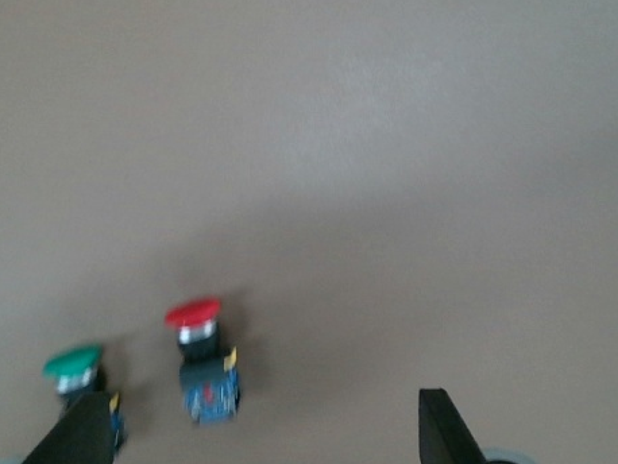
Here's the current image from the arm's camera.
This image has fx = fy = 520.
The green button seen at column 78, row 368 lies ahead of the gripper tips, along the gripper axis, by 19.2 centimetres.
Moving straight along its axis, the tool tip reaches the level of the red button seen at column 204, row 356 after 19.2 centimetres.
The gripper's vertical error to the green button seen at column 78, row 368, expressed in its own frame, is 7.4 centimetres down.
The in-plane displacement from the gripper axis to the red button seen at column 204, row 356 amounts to 5.4 centimetres left and 6.5 centimetres down.
